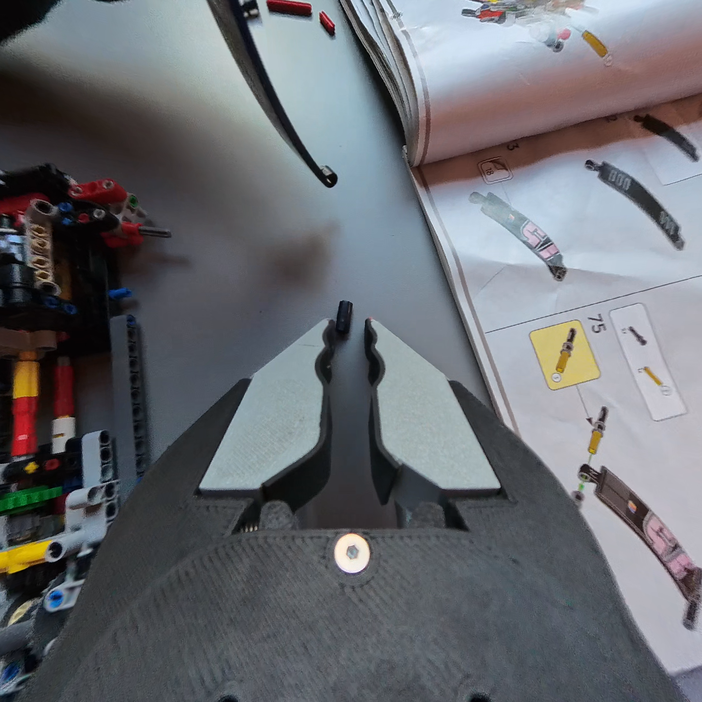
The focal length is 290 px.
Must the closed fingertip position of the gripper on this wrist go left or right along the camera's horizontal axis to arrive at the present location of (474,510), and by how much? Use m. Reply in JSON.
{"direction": "right", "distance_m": 0.026}

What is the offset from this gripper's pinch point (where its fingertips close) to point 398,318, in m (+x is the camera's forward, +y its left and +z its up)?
(0.003, -0.026, 0.003)

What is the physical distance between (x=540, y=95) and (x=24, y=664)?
13.11 inches

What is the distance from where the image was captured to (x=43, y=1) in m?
0.17

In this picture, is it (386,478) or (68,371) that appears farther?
(68,371)

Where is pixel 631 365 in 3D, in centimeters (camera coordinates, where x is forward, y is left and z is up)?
(14.3, -13.6, -0.7)

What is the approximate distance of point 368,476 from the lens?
140 mm

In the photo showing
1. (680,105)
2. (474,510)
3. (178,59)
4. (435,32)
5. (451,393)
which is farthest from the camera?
(178,59)

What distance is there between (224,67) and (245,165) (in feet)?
0.26

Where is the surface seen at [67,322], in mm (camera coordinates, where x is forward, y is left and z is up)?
(135, 130, 13)

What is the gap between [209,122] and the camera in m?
0.18

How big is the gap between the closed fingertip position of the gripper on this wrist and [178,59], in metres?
0.22

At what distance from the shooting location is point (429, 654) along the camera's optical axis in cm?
4.0

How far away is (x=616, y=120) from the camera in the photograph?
169 millimetres

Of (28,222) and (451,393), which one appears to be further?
(28,222)

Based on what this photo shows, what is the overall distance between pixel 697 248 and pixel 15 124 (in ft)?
1.33

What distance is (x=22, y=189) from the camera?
0.474ft

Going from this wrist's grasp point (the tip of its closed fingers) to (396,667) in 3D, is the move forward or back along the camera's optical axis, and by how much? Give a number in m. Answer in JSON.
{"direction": "back", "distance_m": 0.114}

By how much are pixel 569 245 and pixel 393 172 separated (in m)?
0.10

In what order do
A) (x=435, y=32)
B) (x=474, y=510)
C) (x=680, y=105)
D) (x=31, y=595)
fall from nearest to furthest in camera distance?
(x=474, y=510) → (x=31, y=595) → (x=435, y=32) → (x=680, y=105)

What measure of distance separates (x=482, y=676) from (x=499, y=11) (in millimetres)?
244

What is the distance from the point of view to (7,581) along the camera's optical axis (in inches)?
4.51

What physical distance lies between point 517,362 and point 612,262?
0.243 feet

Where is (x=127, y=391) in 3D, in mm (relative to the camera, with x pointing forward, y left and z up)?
(141, 107, -19)

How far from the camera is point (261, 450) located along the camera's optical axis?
0.236 feet

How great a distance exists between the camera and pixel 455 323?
0.15 metres
